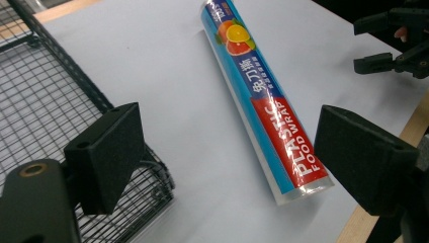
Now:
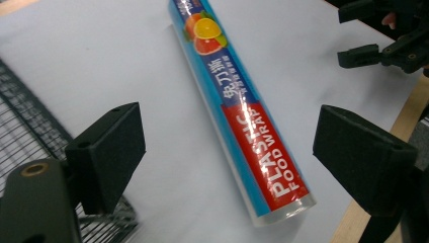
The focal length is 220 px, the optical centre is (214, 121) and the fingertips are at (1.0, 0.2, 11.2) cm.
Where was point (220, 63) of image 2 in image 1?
[249, 62]
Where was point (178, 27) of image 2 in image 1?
[210, 32]
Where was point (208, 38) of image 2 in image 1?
[239, 42]
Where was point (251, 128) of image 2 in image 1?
[277, 117]
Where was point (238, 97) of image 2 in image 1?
[266, 92]
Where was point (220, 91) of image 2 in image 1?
[249, 86]
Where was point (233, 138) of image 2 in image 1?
[260, 125]
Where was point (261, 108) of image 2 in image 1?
[286, 102]
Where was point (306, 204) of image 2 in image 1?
[326, 184]
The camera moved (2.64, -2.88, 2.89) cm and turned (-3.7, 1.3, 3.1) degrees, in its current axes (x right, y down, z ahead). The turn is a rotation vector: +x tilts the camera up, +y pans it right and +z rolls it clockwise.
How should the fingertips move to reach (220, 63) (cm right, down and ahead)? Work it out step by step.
Match in image 1: (249, 62)
Lens distortion: small
Corrected for the turn = (249, 62) rotated by (3.7, -1.3, -3.1) degrees = (241, 45)
Disparity in x = 241 - 220 = 21 px
Pixels from centre = 241 - 214 = 27 px
Depth = (focal length * move right - pixels from centre * move ahead) / disparity = (220 * 2.64 - 27 * 2.89) / 21 = (580.8 - 78.03) / 21 = 502.77 / 21 = 23.9 cm
Right of the camera = (x - centre x) * depth / focal length = (220 - 214) * 23.9 / 220 = 0.7 cm
Down from the camera = (y - centre y) * depth / focal length = (63 - 121) * 23.9 / 220 = -6.3 cm
From the fingertips = (right, down, depth) - fingertips = (0.7, -6.3, 23.9) - (1.0, 0.2, 11.2) = (-0.3, -6.5, 12.7) cm
Between the fingers? no
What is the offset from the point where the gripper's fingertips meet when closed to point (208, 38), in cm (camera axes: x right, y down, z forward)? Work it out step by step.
Match in image 1: (239, 42)
Lens distortion: small
Corrected for the turn = (239, 42) rotated by (3.7, -1.3, -3.1) degrees = (230, 25)
Disparity in x = 230 - 208 = 22 px
Pixels from centre = 230 - 214 = 16 px
Depth = (focal length * move right - pixels from centre * move ahead) / disparity = (220 * 2.64 - 16 * 2.89) / 22 = (580.8 - 46.24) / 22 = 534.56 / 22 = 24.3 cm
Right of the camera = (x - centre x) * depth / focal length = (208 - 214) * 24.3 / 220 = -0.7 cm
Down from the camera = (y - centre y) * depth / focal length = (38 - 121) * 24.3 / 220 = -9.2 cm
From the fingertips = (right, down, depth) - fingertips = (-0.7, -9.2, 24.3) - (1.0, 0.2, 11.2) = (-1.7, -9.4, 13.1) cm
Between the fingers? no
